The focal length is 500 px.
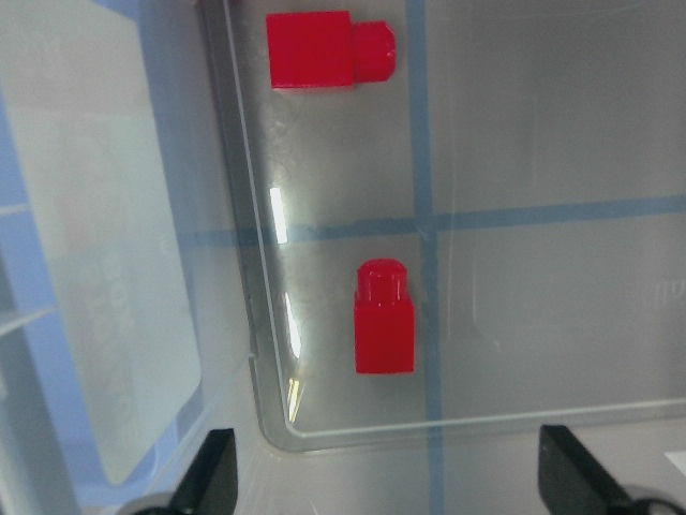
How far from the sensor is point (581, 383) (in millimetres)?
302

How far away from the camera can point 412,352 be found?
0.256m

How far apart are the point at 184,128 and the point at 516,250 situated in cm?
18.6

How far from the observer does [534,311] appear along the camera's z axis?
0.290m

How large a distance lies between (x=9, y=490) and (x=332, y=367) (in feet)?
0.642

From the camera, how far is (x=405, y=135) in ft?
0.871

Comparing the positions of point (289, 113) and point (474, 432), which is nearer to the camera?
point (289, 113)

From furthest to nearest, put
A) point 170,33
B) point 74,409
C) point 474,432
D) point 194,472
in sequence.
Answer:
point 474,432 > point 170,33 > point 74,409 > point 194,472

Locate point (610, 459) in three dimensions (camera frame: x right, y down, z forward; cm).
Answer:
(16.8, 12.7, 31.5)

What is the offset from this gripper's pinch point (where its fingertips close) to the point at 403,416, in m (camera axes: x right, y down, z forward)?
(0.023, 0.040, 0.146)

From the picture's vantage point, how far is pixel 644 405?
1.001ft

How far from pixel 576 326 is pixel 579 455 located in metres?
0.185

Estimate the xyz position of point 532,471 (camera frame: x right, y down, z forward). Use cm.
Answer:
(11.9, 13.5, 31.7)

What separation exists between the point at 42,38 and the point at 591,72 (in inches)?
9.69

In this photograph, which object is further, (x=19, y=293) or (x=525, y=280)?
(x=525, y=280)

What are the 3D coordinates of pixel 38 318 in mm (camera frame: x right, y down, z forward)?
(-80, 15, 129)

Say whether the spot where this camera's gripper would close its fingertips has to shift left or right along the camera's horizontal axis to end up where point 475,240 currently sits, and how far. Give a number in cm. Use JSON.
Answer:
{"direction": "right", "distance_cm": 6.0}

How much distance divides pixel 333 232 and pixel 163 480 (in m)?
0.147

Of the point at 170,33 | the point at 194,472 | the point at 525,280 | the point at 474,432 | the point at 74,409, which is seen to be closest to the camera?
the point at 194,472

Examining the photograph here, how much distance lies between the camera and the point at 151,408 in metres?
0.184

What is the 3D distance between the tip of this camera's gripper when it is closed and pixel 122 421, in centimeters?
8.7

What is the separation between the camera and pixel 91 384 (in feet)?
0.490

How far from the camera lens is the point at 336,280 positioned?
286mm

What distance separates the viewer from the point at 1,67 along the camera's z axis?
121mm

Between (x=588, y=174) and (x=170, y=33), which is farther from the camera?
(x=588, y=174)

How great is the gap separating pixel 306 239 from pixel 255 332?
2.49 inches

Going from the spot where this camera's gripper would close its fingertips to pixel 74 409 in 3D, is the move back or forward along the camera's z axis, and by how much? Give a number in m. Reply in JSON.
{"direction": "back", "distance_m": 0.019}
